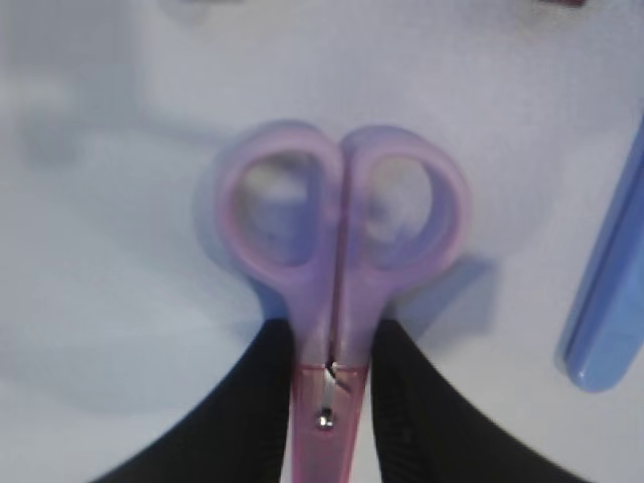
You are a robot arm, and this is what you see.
the point at (349, 55) depth value: 93 millimetres
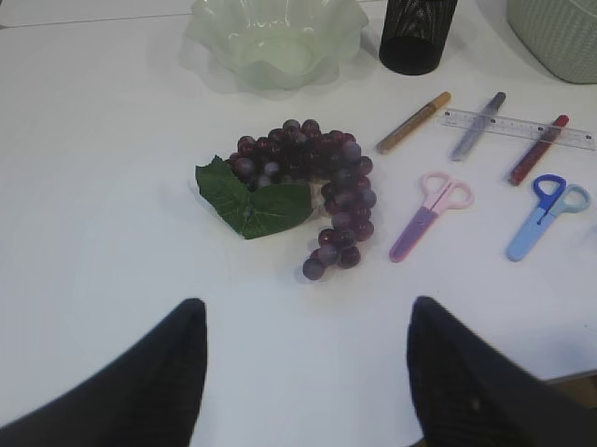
the point at (305, 270) depth value: 378 millimetres
